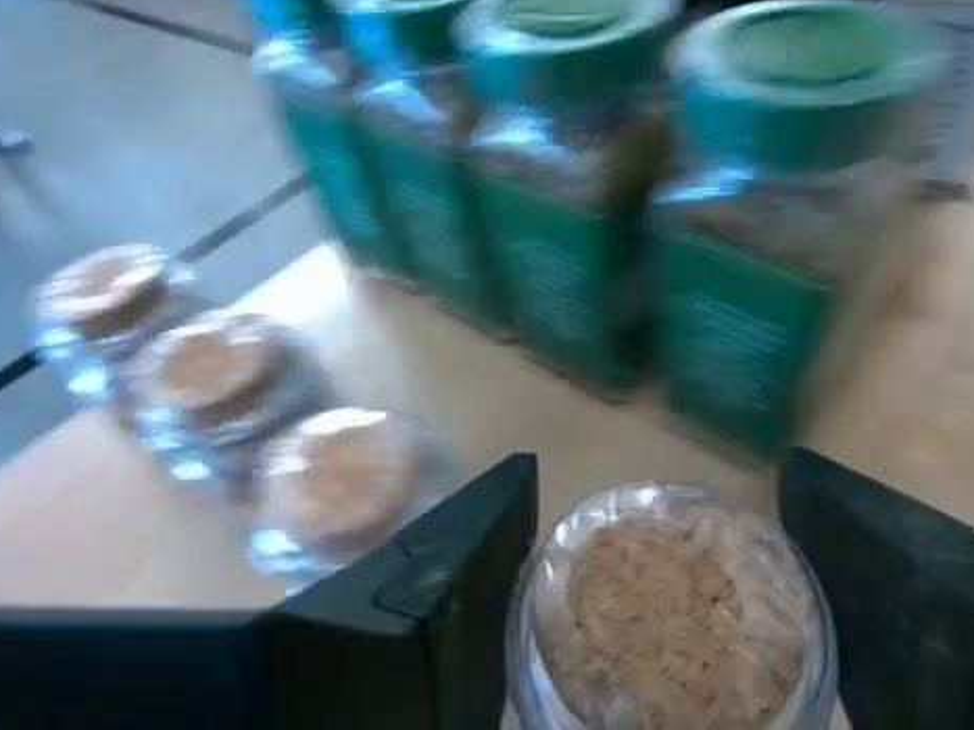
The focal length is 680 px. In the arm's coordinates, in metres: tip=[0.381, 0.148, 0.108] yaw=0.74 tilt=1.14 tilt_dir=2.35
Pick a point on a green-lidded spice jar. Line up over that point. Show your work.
Green-lidded spice jar: at (559, 38)
Where the gripper would land: (660, 714)
Gap right in the image ≈ -0.012 m
Gap up in the image ≈ 0.083 m
Image right, in the arm's axes = (cos(yaw), sin(yaw)) = (cos(0.74), sin(0.74)) = (0.738, 0.674)
Image up, in the arm's axes = (-sin(yaw), cos(yaw)) = (-0.674, 0.738)
Move = gap right × image right + gap up × image up = -0.012 × (0.738, 0.674) + 0.083 × (-0.674, 0.738) = (-0.065, 0.053) m
Target = tip + move = (0.381, 0.148) + (-0.065, 0.053) = (0.316, 0.201) m
Length of the move = √((-0.065)² + 0.053²) = 0.084 m
Lined up before moving (within 0.02 m)? 0.084 ≥ 0.02, so no
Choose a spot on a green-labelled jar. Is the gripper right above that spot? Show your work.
Green-labelled jar: at (806, 71)
Where the gripper would land: (660, 714)
Gap right in the image ≈ 0.033 m
Gap up in the image ≈ 0.057 m
Image right, in the arm's axes = (cos(yaw), sin(yaw)) = (cos(0.74), sin(0.74)) = (0.738, 0.674)
Image up, in the arm's axes = (-sin(yaw), cos(yaw)) = (-0.674, 0.738)
Move = gap right × image right + gap up × image up = 0.033 × (0.738, 0.674) + 0.057 × (-0.674, 0.738) = (-0.014, 0.064) m
Target = tip + move = (0.381, 0.148) + (-0.014, 0.064) = (0.367, 0.212) m
Length of the move = √((-0.014)² + 0.064²) = 0.066 m
Lined up (within 0.02 m)? 0.066 ≥ 0.02, so no
